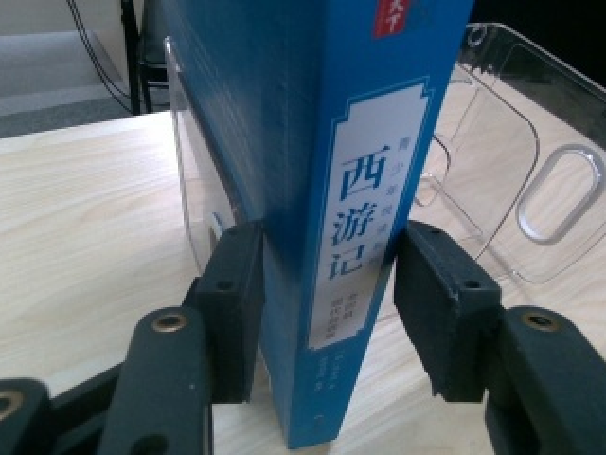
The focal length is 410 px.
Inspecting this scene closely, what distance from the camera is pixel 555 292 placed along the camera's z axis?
336mm

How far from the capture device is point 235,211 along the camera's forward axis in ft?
0.52

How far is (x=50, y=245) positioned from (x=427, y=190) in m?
0.32

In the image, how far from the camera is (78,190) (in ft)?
1.02

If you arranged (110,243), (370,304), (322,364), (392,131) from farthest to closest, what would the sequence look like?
(110,243), (322,364), (370,304), (392,131)

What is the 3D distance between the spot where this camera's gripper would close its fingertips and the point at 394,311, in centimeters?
19.5

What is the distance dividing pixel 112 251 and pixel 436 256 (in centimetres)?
25.3

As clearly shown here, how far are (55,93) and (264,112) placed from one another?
5.179 feet

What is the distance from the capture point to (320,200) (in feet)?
0.26

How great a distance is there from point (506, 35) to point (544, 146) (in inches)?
3.20

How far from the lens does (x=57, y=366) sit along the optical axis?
0.23 m

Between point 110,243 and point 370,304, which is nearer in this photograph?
point 370,304

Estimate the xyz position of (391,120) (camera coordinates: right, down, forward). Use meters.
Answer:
(0.015, -0.019, 0.072)

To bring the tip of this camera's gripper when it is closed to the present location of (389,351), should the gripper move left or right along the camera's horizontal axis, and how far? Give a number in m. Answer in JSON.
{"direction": "right", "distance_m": 0.050}

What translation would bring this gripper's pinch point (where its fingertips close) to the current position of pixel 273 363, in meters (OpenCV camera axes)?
(-0.020, 0.053, 0.068)

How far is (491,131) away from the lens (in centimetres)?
32.1

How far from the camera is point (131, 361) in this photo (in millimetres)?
59

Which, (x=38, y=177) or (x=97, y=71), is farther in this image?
(x=97, y=71)

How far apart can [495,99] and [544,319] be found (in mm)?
283

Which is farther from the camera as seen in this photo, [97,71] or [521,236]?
[97,71]

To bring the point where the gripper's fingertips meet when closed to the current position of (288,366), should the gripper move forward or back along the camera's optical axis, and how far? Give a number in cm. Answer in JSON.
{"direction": "forward", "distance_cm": 4.1}

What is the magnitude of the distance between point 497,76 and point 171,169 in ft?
0.86

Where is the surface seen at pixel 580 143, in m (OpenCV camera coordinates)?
(0.176, -0.054, 0.264)

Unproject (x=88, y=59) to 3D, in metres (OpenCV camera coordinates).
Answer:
(-0.725, -0.565, 1.357)

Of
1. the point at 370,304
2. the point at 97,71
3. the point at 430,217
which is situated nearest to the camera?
the point at 370,304

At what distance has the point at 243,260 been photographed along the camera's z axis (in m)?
0.08

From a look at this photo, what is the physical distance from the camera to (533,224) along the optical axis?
0.31 m
